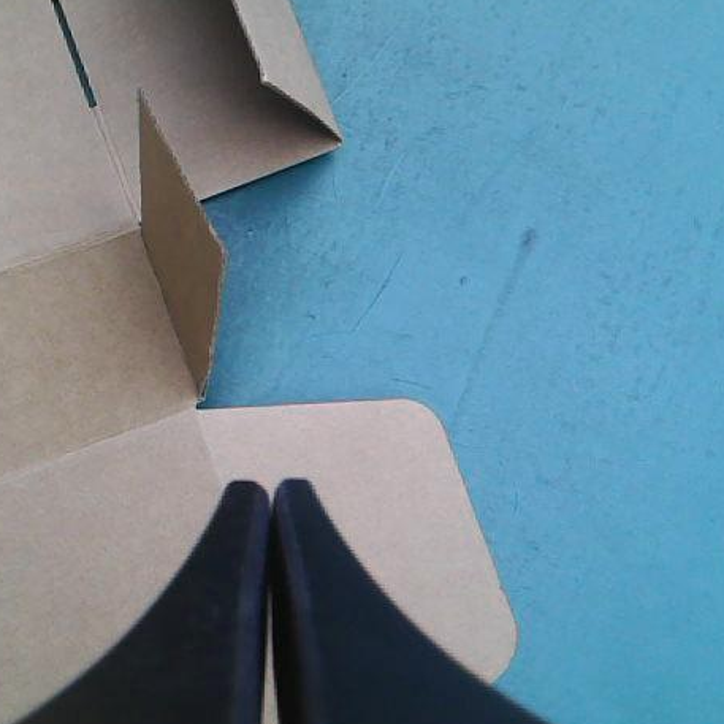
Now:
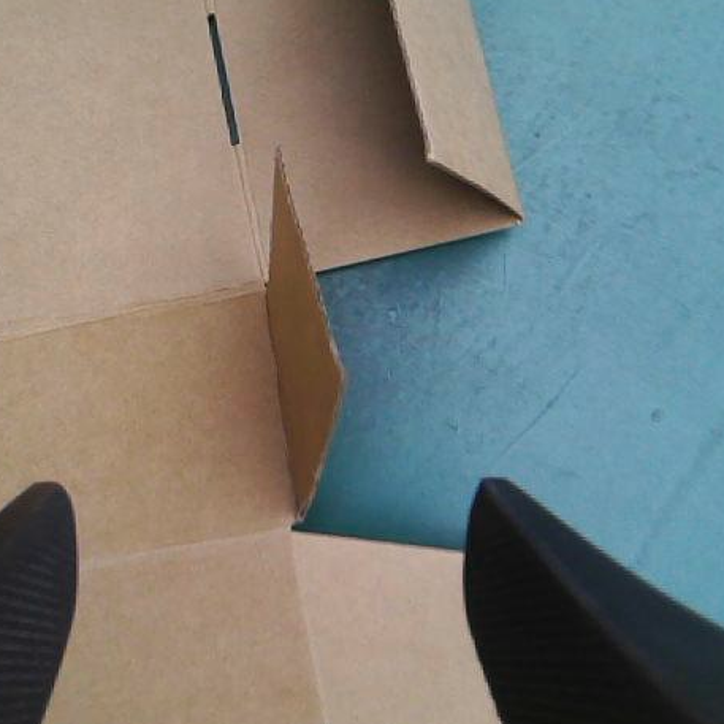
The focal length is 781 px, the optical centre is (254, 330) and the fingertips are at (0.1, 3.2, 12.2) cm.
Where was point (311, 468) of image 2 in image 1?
[205, 346]
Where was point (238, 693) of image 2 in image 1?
[173, 549]
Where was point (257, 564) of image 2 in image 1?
[172, 442]
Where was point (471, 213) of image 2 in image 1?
[301, 140]
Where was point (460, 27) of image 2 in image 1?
out of view
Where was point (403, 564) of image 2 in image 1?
[290, 420]
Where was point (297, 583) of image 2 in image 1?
[207, 450]
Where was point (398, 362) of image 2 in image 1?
[261, 272]
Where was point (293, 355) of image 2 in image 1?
[175, 263]
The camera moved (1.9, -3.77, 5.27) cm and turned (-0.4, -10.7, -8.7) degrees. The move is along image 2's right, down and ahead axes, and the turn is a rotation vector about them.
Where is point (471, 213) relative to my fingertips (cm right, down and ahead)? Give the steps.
Match in image 1: (301, 140)
Lens distortion: small
Without the rotation = (301, 140) rotated by (0.4, 10.7, 8.7) degrees = (481, 149)
Disparity in y = 149 − 213 = -64 px
Pixels from centre = 149 − 330 = -181 px
Depth = (focal length × move down − pixels from centre × move ahead) ÷ disparity = (781 × (-3.77) − (-181) × 5.27) ÷ (-64) = (-2944.37 − (-953.87)) ÷ (-64) = -1990.5 ÷ (-64) = 31.1 cm
Right of the camera = (x − centre x) × depth ÷ focal length = (471 − 254) × 31.1 ÷ 781 = 8.6 cm
Down from the camera = (y − centre y) × depth ÷ focal length = (213 − 330) × 31.1 ÷ 781 = -4.7 cm
From the fingertips = (right, down, depth) − fingertips = (8.6, -4.7, 31.1) − (0.1, 3.2, 12.2) = (8.5, -7.9, 18.9) cm
Between the fingers? no
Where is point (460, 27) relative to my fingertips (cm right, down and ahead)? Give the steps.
Match in image 1: out of view, so can't triangulate
Estimated depth ≈ 30.8 cm
Right of the camera ≈ 8.0 cm
Down from the camera ≈ -11.8 cm
From the fingertips = (right, down, depth) − fingertips = (8.0, -11.8, 30.8) − (0.1, 3.2, 12.2) = (7.9, -15.0, 18.6) cm
Between the fingers? no
